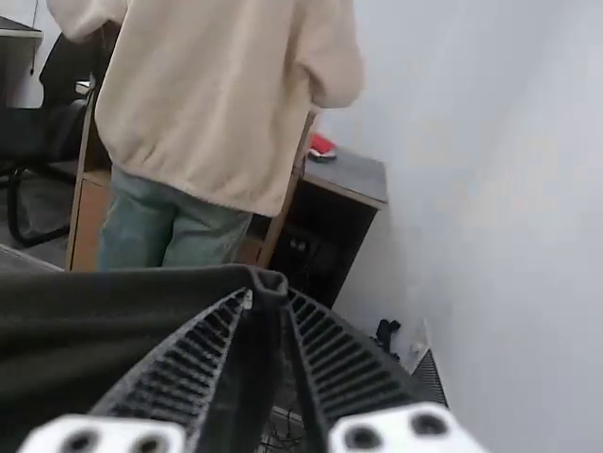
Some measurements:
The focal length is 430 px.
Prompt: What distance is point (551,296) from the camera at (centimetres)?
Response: 96.3 cm

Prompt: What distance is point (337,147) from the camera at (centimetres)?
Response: 171.5 cm

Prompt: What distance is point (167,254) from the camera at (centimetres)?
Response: 92.3 cm

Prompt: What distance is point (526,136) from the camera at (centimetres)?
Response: 133.2 cm

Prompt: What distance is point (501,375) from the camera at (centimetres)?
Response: 103.1 cm

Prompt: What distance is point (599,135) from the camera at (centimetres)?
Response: 100.5 cm

